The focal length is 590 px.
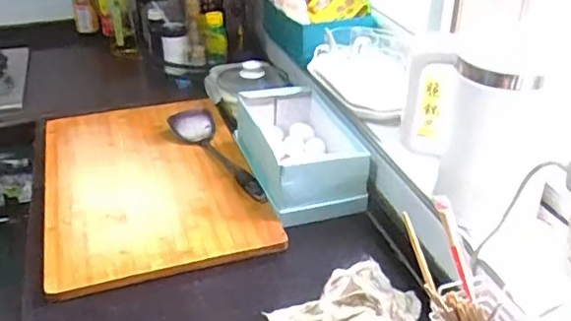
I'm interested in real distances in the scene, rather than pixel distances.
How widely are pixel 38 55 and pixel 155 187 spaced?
81.5 centimetres

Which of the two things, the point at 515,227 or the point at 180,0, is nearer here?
the point at 515,227

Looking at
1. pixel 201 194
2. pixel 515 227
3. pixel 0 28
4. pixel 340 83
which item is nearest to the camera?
pixel 515 227

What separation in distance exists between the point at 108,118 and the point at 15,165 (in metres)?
0.258

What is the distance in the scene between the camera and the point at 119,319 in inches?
31.12

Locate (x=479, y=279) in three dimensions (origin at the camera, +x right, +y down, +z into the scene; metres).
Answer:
(0.222, 0.136, 0.672)

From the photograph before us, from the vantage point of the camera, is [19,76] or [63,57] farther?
[63,57]

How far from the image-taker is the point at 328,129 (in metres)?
1.156

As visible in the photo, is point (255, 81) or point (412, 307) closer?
point (412, 307)

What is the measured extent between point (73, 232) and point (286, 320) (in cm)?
37.1

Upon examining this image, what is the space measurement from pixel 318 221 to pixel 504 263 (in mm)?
298

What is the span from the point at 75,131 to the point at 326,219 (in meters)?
0.545

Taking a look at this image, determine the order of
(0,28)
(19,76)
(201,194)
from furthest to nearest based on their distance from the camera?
(0,28)
(19,76)
(201,194)

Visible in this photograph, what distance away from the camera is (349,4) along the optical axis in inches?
48.33

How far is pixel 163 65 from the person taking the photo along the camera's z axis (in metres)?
1.481

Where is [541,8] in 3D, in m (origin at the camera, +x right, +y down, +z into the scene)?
(0.418, -0.248, 0.957)

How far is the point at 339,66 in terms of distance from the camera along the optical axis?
3.864 feet

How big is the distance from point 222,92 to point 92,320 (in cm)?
62.0

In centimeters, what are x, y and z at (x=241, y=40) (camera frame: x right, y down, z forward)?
(-11.9, -32.4, 159.1)

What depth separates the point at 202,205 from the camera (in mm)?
969

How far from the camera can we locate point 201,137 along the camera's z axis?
3.814 feet

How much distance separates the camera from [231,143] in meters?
1.157

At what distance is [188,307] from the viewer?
2.644 feet
